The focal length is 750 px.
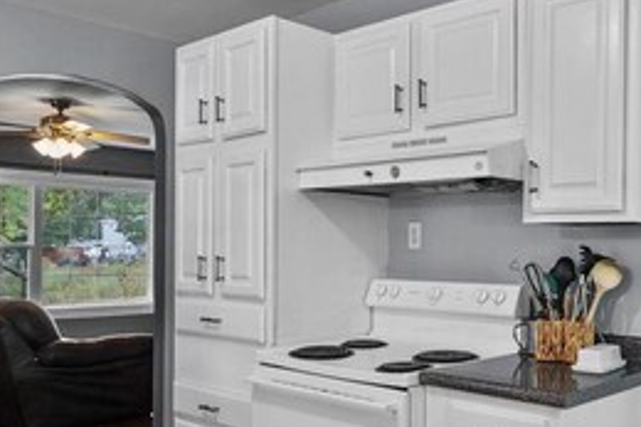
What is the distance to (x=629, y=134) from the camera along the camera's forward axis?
6.99 ft

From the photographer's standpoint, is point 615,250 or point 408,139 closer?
point 615,250

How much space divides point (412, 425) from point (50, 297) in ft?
21.7

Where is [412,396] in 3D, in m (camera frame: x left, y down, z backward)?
(-0.28, 0.54, -2.18)

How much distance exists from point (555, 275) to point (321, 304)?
1087 mm

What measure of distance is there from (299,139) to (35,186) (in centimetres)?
567

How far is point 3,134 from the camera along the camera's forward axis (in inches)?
303

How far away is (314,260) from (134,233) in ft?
19.0

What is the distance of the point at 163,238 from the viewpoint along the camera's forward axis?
4553 millimetres

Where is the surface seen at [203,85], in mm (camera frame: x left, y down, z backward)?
(479, -547, -3452)

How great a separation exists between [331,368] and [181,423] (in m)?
1.22

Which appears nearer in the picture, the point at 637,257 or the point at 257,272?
the point at 637,257

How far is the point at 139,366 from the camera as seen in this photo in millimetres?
5753

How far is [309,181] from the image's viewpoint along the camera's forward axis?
301cm

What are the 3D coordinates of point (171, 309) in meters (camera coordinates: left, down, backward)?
(0.82, 0.57, -4.53)

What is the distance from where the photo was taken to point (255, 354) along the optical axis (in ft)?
10.2

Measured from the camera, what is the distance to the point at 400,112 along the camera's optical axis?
289cm

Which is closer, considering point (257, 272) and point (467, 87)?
point (467, 87)

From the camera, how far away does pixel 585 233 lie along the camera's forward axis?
2528mm

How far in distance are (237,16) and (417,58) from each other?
1568 millimetres

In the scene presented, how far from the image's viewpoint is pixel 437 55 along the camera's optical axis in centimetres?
275
